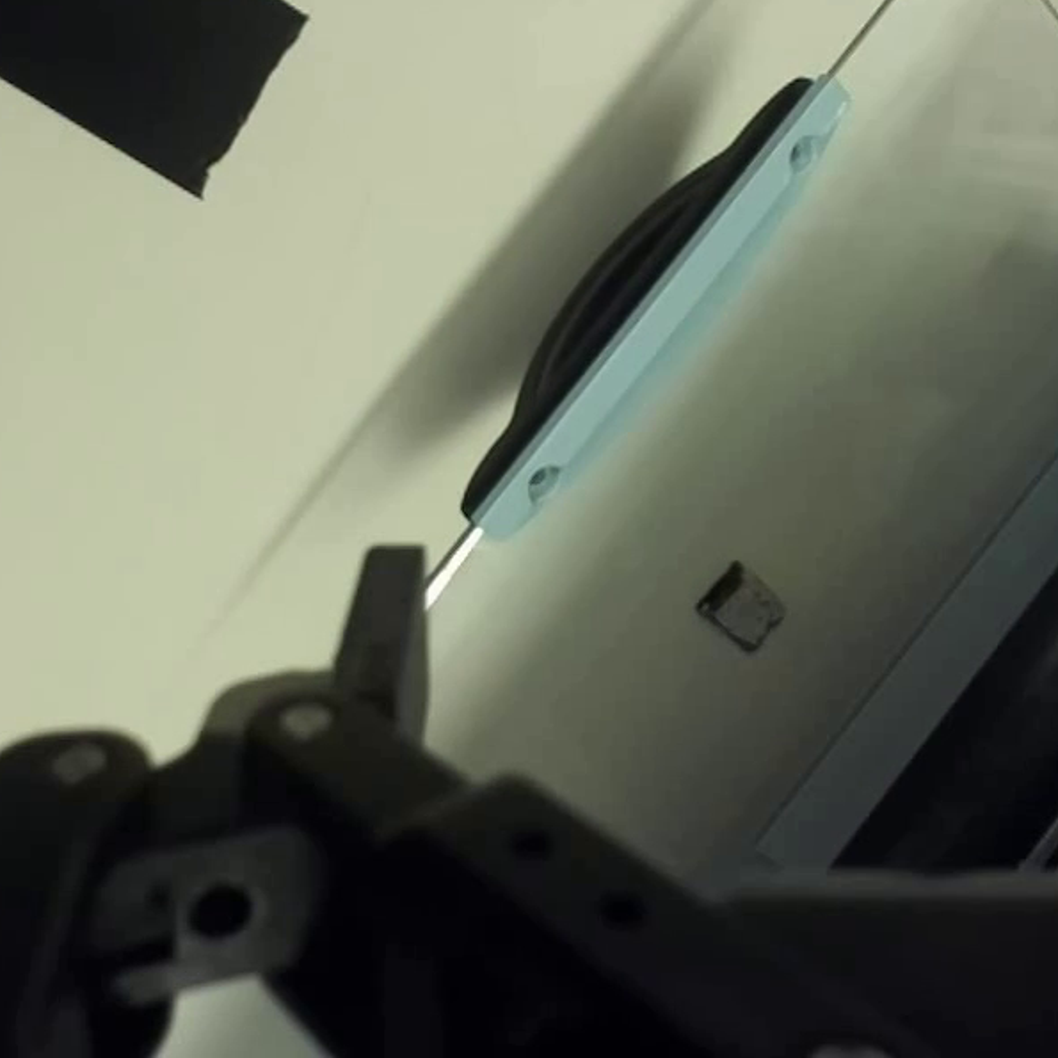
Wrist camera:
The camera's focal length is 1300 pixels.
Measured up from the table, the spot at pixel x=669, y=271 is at 4 cm.
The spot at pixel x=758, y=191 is 5 cm above the table.
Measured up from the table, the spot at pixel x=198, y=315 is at 0 cm.
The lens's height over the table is 32 cm.
